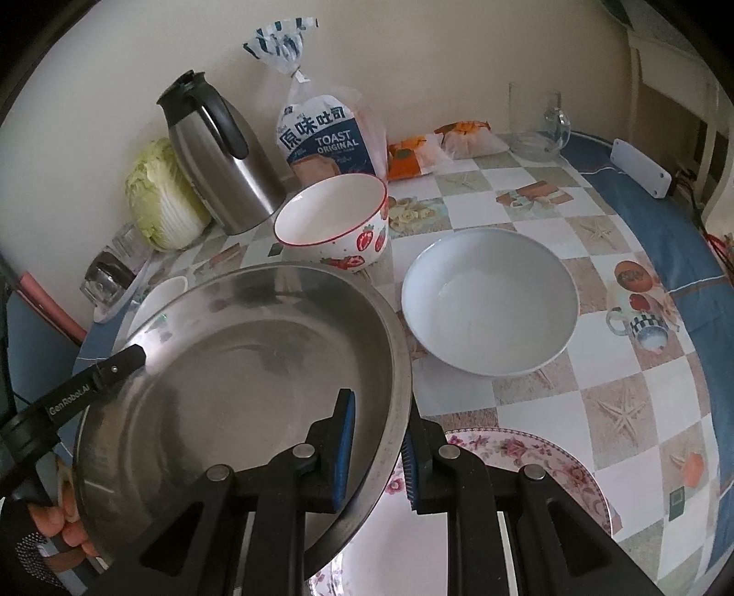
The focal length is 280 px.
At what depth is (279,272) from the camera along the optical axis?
18.6 centimetres

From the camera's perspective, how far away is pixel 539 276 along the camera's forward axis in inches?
6.72

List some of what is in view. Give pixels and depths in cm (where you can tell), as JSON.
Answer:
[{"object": "strawberry-print bowl", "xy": [335, 220], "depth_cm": 29.6}, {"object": "large steel basin", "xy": [248, 381], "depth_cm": 17.0}, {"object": "glass jug", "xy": [542, 119]}, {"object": "floral plate", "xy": [528, 459], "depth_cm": 13.5}, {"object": "wide white bowl", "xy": [491, 303], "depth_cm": 19.2}]

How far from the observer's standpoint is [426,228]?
0.283 meters

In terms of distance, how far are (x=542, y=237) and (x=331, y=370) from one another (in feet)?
0.784

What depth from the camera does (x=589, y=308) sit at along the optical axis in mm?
186

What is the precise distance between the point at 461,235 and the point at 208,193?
36.4 cm

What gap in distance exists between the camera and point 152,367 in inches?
6.81

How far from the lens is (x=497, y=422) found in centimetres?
16.7

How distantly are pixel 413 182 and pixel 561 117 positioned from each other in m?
0.232

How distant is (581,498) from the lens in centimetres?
10.6

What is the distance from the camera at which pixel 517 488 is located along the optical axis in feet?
0.205

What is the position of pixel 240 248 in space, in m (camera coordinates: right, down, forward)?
(-0.191, -0.109, 0.367)

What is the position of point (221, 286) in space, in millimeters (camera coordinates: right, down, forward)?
(-117, -29, 197)

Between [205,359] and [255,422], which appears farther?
[205,359]

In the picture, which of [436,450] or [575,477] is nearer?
[436,450]

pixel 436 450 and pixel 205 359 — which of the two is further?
pixel 205 359

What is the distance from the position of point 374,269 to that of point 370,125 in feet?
0.654
